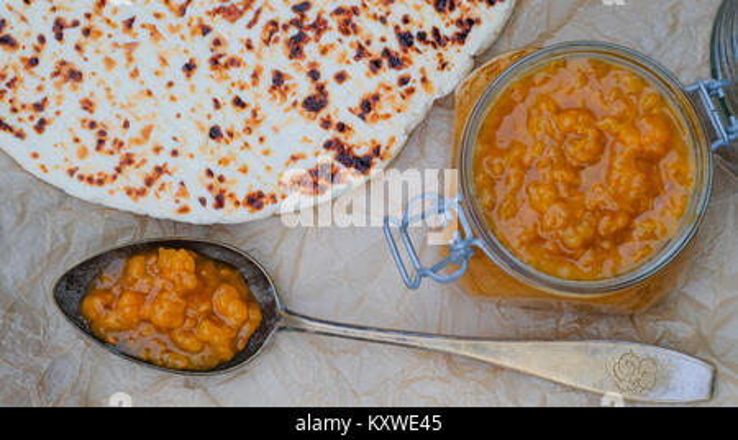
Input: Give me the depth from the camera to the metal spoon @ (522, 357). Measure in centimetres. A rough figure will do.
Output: About 34 centimetres.
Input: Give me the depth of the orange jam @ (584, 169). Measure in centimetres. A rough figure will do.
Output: About 29 centimetres.
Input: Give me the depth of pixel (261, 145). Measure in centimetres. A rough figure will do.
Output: About 35 centimetres.
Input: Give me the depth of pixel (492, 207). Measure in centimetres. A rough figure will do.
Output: About 30 centimetres.
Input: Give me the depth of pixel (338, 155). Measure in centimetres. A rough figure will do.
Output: About 35 centimetres.
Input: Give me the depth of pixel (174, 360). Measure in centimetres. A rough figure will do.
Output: About 35 centimetres.
